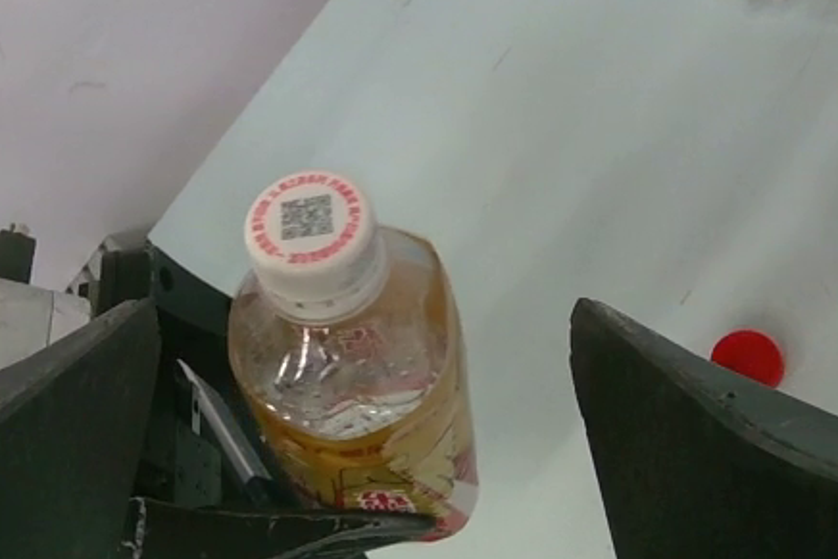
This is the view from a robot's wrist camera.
From the viewpoint of someone facing the lens, which side is the red cap near (746, 352) on when compared to the labelled bottle near (345, 335), left or right? left
If a banner gradually covered the image from the bottom up, which of the white cap near (314, 243) or the labelled bottle near (345, 335) would be hidden first? the labelled bottle
If someone denied that the labelled bottle near (345, 335) is nearer the camera than the red cap near (746, 352), would they be wrong or right? wrong
Reading the photo row by row from the bottom, which of the white cap near (314, 243) or the red cap near (746, 352) would you reach first? the red cap
Suppose a light puff of air blows the red cap near (746, 352) slightly toward the camera's right. Do the red cap near (746, 352) and the labelled bottle near (345, 335) end up closer together or further apart? further apart
Would the white cap near (314, 243) take up less room on the table than the labelled bottle near (345, 335)? yes
